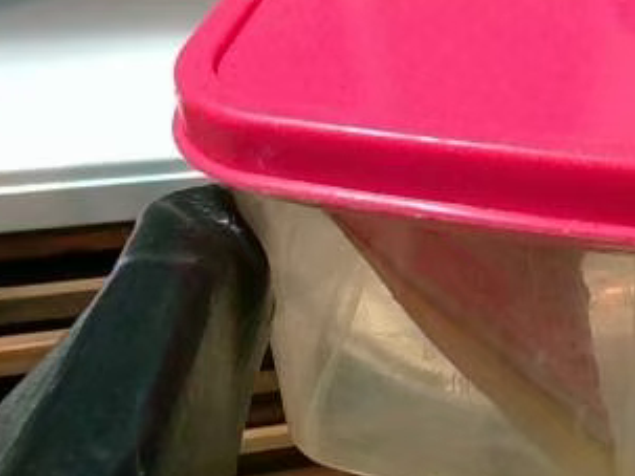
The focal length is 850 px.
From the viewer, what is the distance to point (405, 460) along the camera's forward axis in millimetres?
120

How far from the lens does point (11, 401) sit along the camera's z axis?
6.8 cm

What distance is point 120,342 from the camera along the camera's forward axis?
69 mm

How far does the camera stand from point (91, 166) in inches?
13.90

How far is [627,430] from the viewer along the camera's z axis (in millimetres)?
99

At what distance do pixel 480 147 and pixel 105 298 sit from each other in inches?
1.36

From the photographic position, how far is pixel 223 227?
8.8cm

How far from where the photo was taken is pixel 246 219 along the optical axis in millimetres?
92

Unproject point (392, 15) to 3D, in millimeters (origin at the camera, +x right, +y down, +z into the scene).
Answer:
(8, -24, 92)

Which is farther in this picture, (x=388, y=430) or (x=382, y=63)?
(x=388, y=430)

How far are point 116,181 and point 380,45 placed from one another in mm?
282

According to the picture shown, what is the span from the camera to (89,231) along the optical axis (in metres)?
0.370

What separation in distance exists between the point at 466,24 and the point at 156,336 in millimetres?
46

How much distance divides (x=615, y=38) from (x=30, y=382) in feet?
0.208

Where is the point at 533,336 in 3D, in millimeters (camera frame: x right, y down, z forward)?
(24, 11, 92)

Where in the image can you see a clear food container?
(508, 193)

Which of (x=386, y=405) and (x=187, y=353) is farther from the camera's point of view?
(x=386, y=405)

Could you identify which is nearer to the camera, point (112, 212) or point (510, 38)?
point (510, 38)
